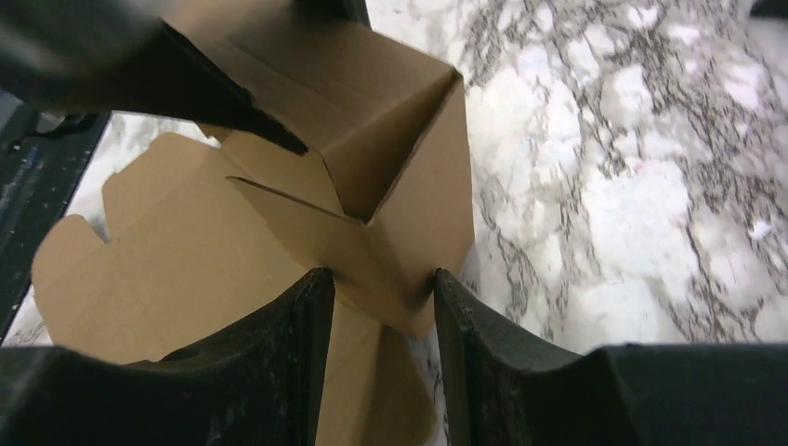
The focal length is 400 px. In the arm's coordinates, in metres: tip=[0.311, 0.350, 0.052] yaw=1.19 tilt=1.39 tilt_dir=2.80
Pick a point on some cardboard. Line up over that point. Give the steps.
Cardboard: pixel (137, 293)
Spot straight below the gripper: (382, 276)
Gap right in the picture ≈ -0.158 m
Gap up in the picture ≈ 0.023 m (measured parallel to the ground, though from here the point appears below the landing spot)
Picture right, in the arm's axes = (cos(yaw), sin(yaw)) = (cos(1.19), sin(1.19)) = (0.372, 0.928)
Picture up, in the arm's axes = (-sin(yaw), cos(yaw)) = (-0.928, 0.372)
Move = gap right * picture right + gap up * picture up = -0.158 * (0.372, 0.928) + 0.023 * (-0.928, 0.372) = (-0.080, -0.138) m
Goal = tip + move = (0.311, 0.350) + (-0.080, -0.138) = (0.231, 0.212) m
Length of the move = sqrt((-0.080)^2 + (-0.138)^2) = 0.160 m
Lined up before the move (within 0.02 m)? 0.160 >= 0.02, so no
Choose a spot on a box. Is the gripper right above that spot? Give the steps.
Box: pixel (280, 73)
Spot straight below the gripper: (382, 276)
Gap right in the picture ≈ -0.014 m
Gap up in the picture ≈ 0.044 m
Picture right, in the arm's axes = (cos(yaw), sin(yaw)) = (cos(1.19), sin(1.19)) = (0.372, 0.928)
Picture up, in the arm's axes = (-sin(yaw), cos(yaw)) = (-0.928, 0.372)
Move = gap right * picture right + gap up * picture up = -0.014 * (0.372, 0.928) + 0.044 * (-0.928, 0.372) = (-0.046, 0.003) m
Goal = tip + move = (0.311, 0.350) + (-0.046, 0.003) = (0.265, 0.353) m
Length of the move = sqrt((-0.046)^2 + 0.003^2) = 0.046 m
Lined up (within 0.02 m)? 0.046 >= 0.02, so no
